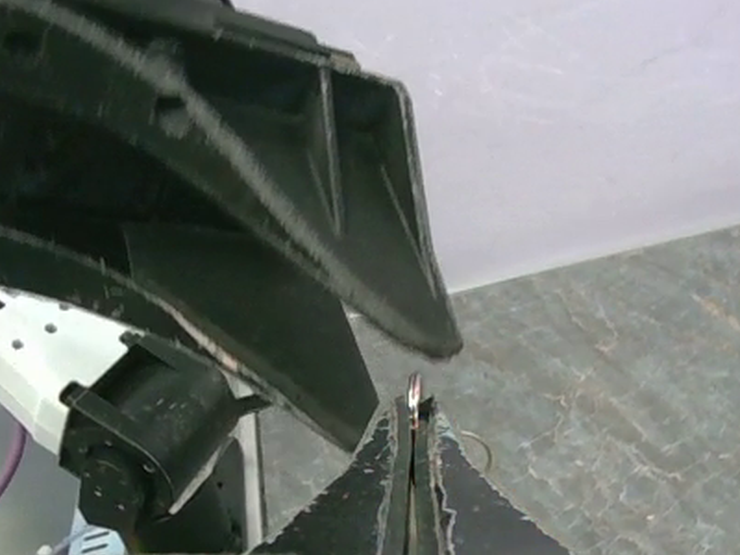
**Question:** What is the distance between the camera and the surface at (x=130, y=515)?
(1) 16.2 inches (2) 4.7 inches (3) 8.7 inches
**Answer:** 1

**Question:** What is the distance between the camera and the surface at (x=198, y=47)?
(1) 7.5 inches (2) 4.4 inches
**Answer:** 1

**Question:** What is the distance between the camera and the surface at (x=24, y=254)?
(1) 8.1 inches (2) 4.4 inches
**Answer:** 1

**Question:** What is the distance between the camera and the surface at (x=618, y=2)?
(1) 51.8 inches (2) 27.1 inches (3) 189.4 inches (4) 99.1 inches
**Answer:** 2

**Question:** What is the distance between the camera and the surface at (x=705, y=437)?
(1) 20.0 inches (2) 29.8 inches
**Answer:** 1

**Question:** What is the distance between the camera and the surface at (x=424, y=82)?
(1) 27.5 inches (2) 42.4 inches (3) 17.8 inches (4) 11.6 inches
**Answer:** 1

